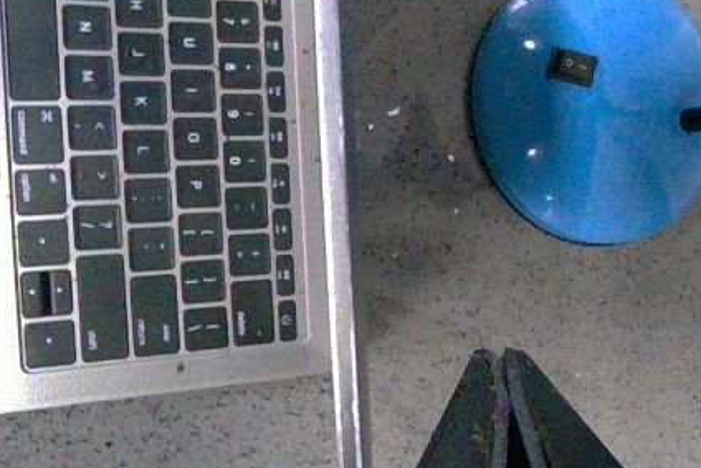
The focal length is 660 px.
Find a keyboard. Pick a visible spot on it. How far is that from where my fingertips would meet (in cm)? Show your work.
Where the fingertips would meet: pixel (480, 371), depth ≈ 10.0 cm
Keyboard: pixel (149, 66), depth ≈ 25.6 cm
Ahead = object depth - fingertip depth = 25.6 - 10.0 = 15.6 cm
Right of the fingertips ≈ -11.7 cm
Down from the fingertips ≈ -8.4 cm
Total distance = √(ahead² + right² + down²) = √(15.6² + (-11.7)² + (-8.4)²) = 21.2 cm
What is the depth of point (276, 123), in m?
0.273
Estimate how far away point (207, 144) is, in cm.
26.3
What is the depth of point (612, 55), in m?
0.308
